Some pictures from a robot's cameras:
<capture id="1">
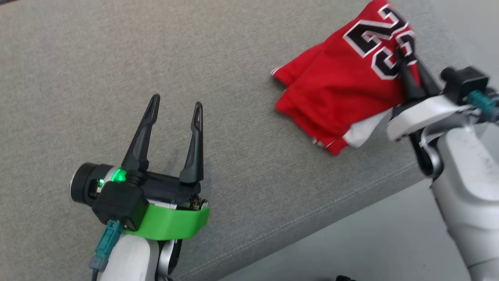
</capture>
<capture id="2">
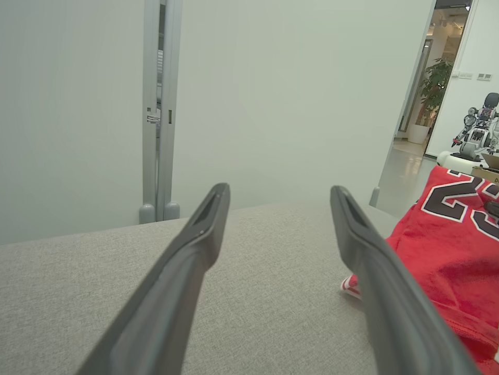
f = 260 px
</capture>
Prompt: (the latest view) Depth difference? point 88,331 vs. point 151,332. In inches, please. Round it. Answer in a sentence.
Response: Behind point 151,332, at a greater camera distance, sits point 88,331, by 6in.

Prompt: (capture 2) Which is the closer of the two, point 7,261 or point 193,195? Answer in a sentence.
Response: Looking at point 7,261 and point 193,195, what sits nearer the lens is point 7,261.

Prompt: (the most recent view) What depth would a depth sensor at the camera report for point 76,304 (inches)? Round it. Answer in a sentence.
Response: The distance between the camera and point 76,304 comes out to 10in.

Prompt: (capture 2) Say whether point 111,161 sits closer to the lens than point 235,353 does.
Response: no

